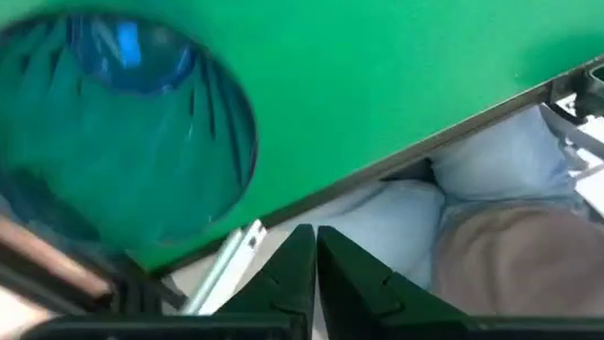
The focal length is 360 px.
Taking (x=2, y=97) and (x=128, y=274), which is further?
(x=128, y=274)

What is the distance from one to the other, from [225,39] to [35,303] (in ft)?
0.893

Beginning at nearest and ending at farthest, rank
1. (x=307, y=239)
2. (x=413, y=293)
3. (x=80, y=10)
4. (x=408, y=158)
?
1. (x=413, y=293)
2. (x=307, y=239)
3. (x=80, y=10)
4. (x=408, y=158)

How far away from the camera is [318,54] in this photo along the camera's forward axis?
0.293 m

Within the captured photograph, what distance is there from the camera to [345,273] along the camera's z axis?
0.075 meters

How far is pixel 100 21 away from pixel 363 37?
194mm

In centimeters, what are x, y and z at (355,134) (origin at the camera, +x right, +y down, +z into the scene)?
(5.2, -3.5, 36.4)

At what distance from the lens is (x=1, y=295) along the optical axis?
27.7 centimetres

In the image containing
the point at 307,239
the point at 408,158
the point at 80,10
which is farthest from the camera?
the point at 408,158

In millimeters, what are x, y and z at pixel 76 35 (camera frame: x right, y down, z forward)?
(-131, -78, 205)

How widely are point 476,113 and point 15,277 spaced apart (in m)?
0.463

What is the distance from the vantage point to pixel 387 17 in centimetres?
29.9

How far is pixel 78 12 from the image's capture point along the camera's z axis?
0.200 metres

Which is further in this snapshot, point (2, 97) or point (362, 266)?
point (2, 97)

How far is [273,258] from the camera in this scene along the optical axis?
0.081m

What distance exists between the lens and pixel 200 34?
0.800 feet

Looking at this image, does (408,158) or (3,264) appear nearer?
(3,264)

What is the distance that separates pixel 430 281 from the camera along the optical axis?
0.497 meters

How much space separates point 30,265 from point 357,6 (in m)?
0.333

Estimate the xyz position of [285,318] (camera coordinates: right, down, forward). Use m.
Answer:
(-0.002, 0.015, 0.036)

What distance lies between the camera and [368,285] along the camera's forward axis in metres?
0.069

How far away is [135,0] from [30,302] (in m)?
0.262

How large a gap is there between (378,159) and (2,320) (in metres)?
0.380
